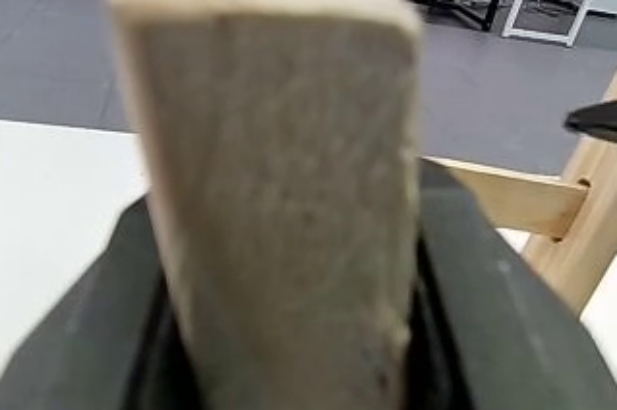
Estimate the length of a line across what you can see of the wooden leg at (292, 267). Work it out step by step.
Actual size ≈ 2.6 cm
Edges: (165, 267), (414, 267)
Size in the image = 414 - 165 = 249 px
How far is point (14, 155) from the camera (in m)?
0.443
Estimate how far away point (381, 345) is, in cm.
6.1
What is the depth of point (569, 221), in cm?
22.5
